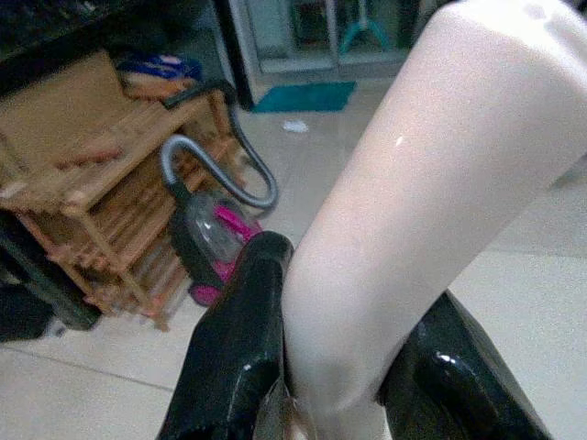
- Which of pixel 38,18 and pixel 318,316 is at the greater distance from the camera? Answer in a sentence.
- Looking at pixel 38,18 and pixel 318,316, the one further back is pixel 38,18.
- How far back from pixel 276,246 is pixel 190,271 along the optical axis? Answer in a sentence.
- The distance from the camera to pixel 190,271 exceeds that to pixel 276,246 by 85.8 cm.
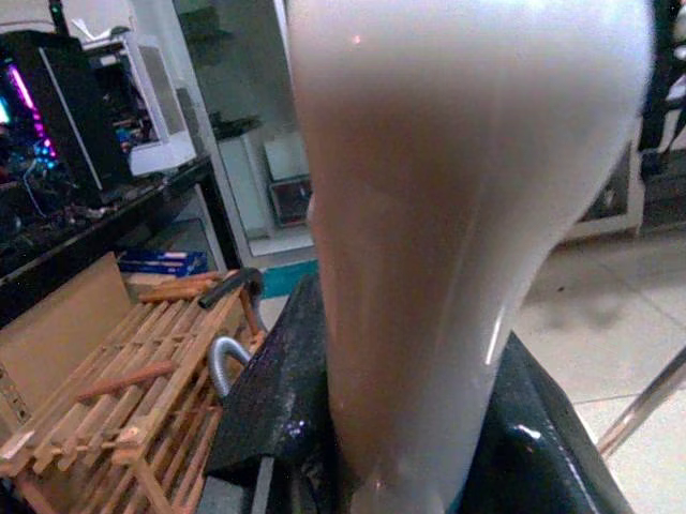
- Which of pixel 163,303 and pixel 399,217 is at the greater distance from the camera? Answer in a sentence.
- Looking at pixel 163,303 and pixel 399,217, the one further back is pixel 163,303.
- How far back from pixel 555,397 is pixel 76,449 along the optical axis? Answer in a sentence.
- The distance from the camera to pixel 76,449 exceeds that to pixel 555,397 by 58.1 cm.
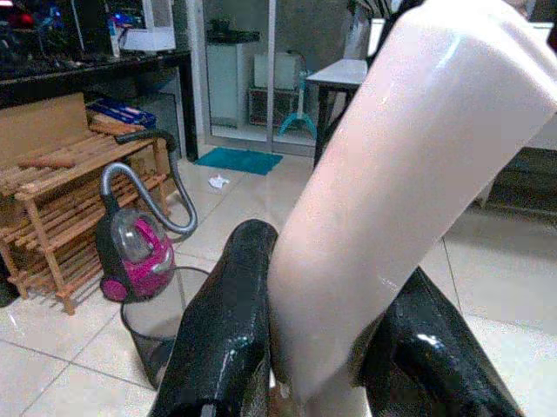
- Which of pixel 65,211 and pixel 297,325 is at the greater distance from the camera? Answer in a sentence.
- Looking at pixel 65,211 and pixel 297,325, the one further back is pixel 65,211.
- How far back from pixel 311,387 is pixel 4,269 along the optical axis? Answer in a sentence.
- The distance from the camera to pixel 4,269 exceeds that to pixel 311,387 by 102.4 cm.
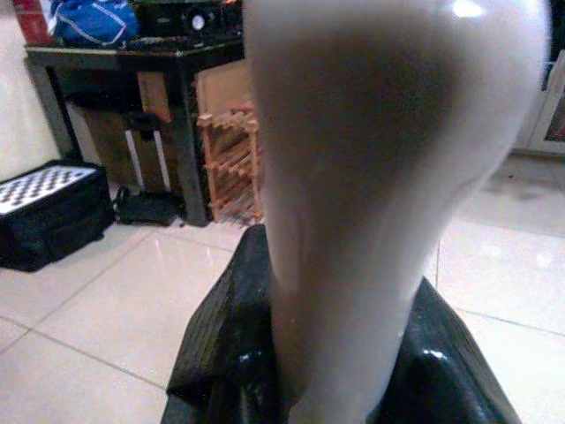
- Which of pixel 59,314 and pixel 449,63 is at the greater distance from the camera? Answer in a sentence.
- Looking at pixel 59,314 and pixel 449,63, the one further back is pixel 59,314.
